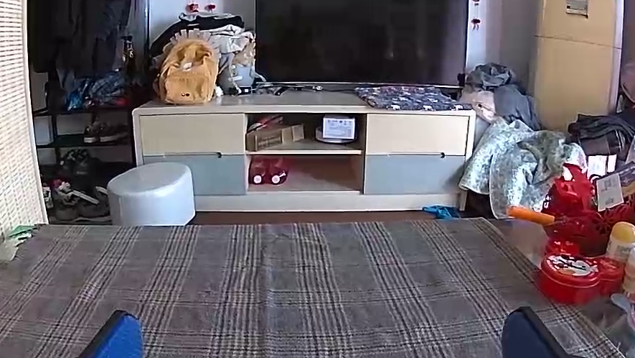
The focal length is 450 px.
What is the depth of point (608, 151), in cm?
167.4
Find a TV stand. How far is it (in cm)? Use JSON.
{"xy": [405, 158], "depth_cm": 186.1}
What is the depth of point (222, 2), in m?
2.083
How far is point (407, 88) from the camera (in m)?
2.092
